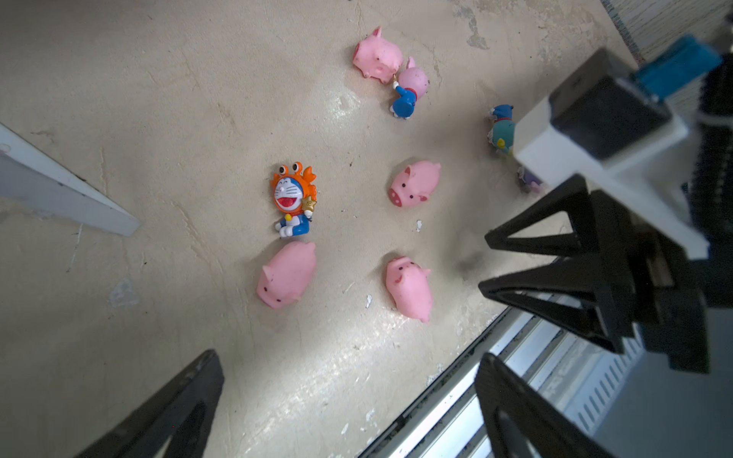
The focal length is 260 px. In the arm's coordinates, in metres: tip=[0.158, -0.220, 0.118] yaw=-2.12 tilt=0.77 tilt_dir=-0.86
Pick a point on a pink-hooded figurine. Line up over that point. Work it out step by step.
Pink-hooded figurine: pixel (411, 86)
Where the gripper would land: (308, 331)
Offset right in the image: about 0.085 m
Offset up in the image: about 0.201 m
Image right, in the arm's axes = (cos(yaw), sin(yaw)) = (cos(-2.12), sin(-2.12)) = (-0.522, -0.853)
Image up, in the arm's axes = (-sin(yaw), cos(yaw)) = (0.853, -0.522)
Move = offset right * image right + offset up * image up = 0.085 * (-0.522, -0.853) + 0.201 * (0.853, -0.522) = (0.127, -0.177) m
Target = tip + move = (0.158, -0.220) + (0.127, -0.177) = (0.285, -0.397) m
Distance to move = sqrt(0.127^2 + (-0.177)^2) = 0.218 m
Lined up before moving (within 0.02 m)? 0.218 >= 0.02, so no
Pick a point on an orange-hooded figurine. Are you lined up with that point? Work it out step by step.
Orange-hooded figurine: pixel (293, 199)
Where the gripper would land: (308, 331)
Offset right in the image: about -0.018 m
Offset up in the image: about 0.089 m
Image right, in the arm's axes = (cos(yaw), sin(yaw)) = (cos(-2.12), sin(-2.12)) = (-0.522, -0.853)
Image up, in the arm's axes = (-sin(yaw), cos(yaw)) = (0.853, -0.522)
Move = offset right * image right + offset up * image up = -0.018 * (-0.522, -0.853) + 0.089 * (0.853, -0.522) = (0.085, -0.031) m
Target = tip + move = (0.158, -0.220) + (0.085, -0.031) = (0.243, -0.251) m
Distance to move = sqrt(0.085^2 + (-0.031)^2) = 0.090 m
Lined up (within 0.02 m)? 0.090 >= 0.02, so no
